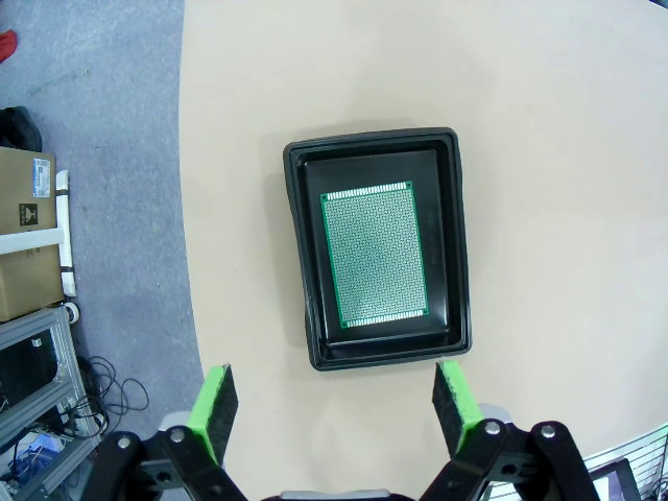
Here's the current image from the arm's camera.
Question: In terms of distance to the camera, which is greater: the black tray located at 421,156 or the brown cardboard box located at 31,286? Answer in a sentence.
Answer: As for the black tray located at 421,156 and the brown cardboard box located at 31,286, the farther away is the brown cardboard box.

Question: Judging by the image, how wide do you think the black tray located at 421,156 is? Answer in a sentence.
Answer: To fit around the black tray located at 421,156, the fingers should spread 13.4 centimetres.

